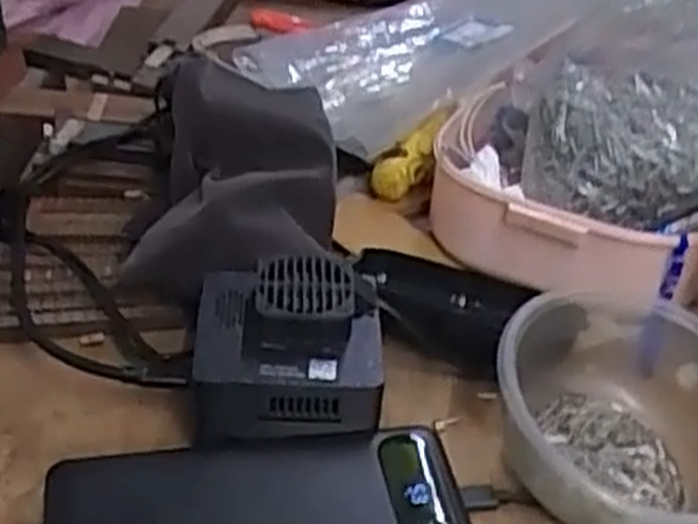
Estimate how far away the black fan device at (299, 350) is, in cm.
40.3
